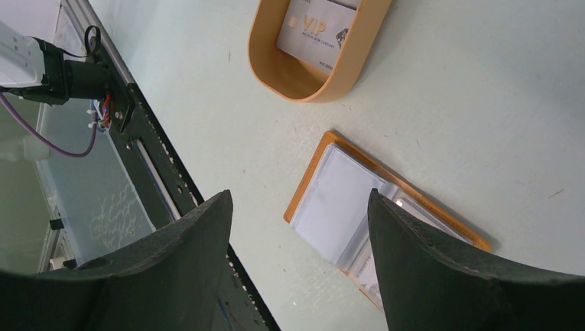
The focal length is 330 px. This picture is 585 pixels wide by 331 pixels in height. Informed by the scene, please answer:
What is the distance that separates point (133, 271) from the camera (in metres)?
0.07

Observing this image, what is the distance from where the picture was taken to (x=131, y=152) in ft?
1.83

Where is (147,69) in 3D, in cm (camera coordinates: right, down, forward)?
(-22.2, -14.7, 51.0)

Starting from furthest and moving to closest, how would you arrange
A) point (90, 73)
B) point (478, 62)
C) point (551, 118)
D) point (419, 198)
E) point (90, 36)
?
point (90, 36) → point (90, 73) → point (419, 198) → point (478, 62) → point (551, 118)

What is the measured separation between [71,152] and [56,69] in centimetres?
30.4

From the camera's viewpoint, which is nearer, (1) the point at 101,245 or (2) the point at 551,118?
(2) the point at 551,118

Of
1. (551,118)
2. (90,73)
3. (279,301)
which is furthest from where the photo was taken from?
(90,73)

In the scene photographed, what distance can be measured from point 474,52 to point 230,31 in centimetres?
26.3

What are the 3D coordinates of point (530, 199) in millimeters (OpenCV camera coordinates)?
(151, 22, 203)

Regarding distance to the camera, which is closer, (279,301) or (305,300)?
(305,300)

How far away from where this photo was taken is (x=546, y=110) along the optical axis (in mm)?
194

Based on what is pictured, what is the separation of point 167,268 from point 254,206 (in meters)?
0.30

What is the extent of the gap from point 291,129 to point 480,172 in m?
0.17

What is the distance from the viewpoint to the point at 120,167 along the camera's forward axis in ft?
1.94

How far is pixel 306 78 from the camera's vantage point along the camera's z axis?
301mm

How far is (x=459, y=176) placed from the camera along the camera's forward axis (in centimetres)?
22.9

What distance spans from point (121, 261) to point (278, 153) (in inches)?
10.68

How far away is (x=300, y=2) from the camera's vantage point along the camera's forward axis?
29.2 cm

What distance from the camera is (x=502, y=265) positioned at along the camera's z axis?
7.0 cm

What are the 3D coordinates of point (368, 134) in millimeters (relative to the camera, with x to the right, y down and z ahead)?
(63, -26, 274)

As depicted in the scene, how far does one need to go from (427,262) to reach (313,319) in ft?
0.93

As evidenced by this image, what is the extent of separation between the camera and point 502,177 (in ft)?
0.69

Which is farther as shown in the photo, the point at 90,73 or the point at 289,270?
the point at 90,73
